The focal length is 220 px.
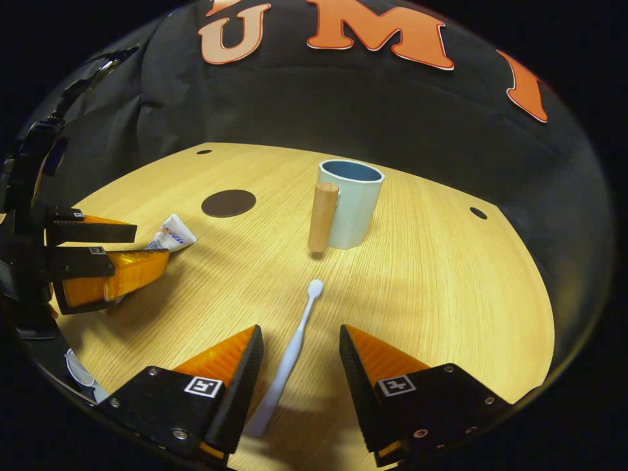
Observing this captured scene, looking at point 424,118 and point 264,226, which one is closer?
point 264,226

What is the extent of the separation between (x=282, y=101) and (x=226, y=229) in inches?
18.94

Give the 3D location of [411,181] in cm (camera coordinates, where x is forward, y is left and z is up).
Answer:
(49.4, -25.9, 16.1)

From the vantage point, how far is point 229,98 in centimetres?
48.8

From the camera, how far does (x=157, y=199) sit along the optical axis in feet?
1.027

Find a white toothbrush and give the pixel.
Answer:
(290,356)

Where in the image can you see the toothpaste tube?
(170, 233)

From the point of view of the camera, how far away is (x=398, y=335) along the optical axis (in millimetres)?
164

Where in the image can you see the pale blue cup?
(352, 203)

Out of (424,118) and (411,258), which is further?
(424,118)

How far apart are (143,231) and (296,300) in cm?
25.4

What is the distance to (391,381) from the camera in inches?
2.44

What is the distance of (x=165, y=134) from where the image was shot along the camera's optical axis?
475 millimetres

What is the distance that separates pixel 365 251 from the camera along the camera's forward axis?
0.836ft

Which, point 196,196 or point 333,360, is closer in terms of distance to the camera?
point 333,360

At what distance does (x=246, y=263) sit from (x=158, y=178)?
1.310 ft

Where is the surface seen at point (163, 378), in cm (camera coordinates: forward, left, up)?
(4.9, 6.1, -6.7)

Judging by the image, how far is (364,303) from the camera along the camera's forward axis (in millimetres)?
193

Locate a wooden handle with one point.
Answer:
(323,217)

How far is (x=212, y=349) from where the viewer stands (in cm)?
9.1

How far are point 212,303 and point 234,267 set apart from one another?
5.2 centimetres
